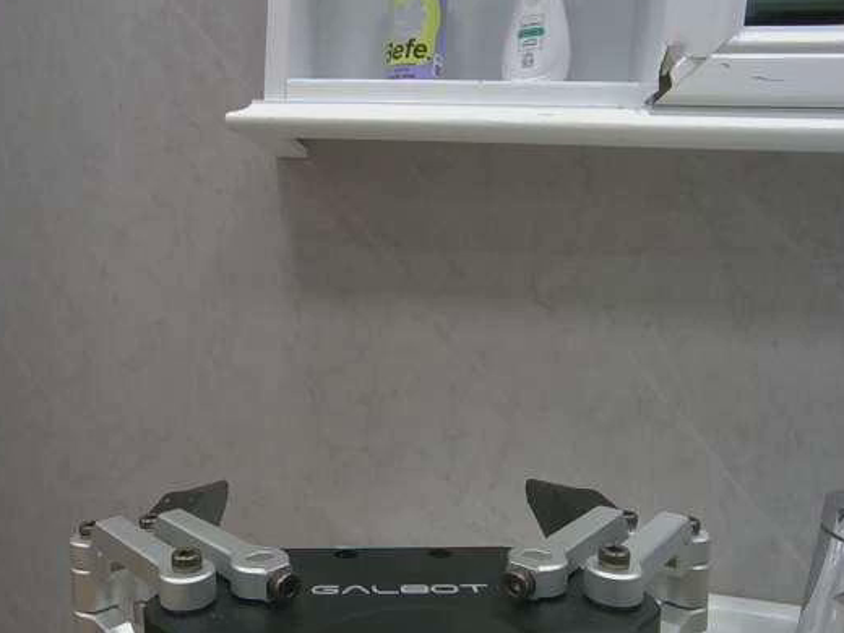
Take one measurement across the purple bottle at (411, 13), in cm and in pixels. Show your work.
Actual size: about 3.7 cm
Edges: (393, 12), (443, 15)
Size in the image = sqrt((443 - 393)^2 + (15 - 12)^2) = 50 px
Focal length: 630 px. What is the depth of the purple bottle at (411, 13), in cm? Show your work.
Distance = focal length * actual size / size in the image = 630 * 3.7 / 50 = 46.6 cm
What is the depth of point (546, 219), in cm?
52.9
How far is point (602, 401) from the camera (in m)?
0.540
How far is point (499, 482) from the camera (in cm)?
56.5
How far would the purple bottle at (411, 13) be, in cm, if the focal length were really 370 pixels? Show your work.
Distance = focal length * actual size / size in the image = 370 * 3.7 / 50 = 27.4 cm
